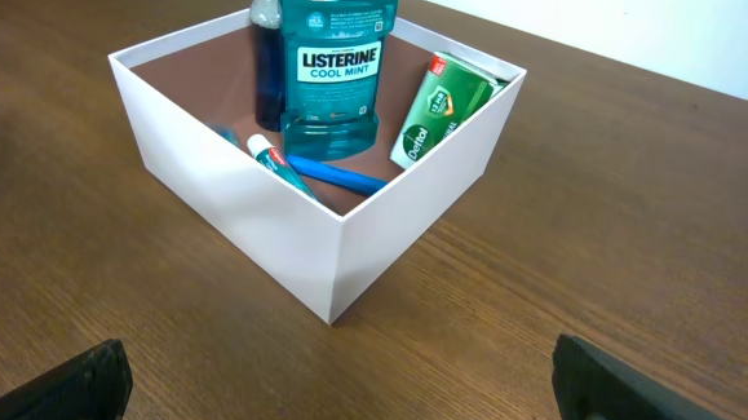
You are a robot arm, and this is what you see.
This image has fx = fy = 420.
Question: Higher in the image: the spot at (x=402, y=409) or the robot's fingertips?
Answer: the robot's fingertips

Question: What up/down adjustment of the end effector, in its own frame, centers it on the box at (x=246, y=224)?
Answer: down: 1.6 in

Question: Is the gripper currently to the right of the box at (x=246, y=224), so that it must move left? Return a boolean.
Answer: true

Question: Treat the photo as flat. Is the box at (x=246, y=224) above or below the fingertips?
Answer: above

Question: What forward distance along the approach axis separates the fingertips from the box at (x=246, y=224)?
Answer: 5.8 in

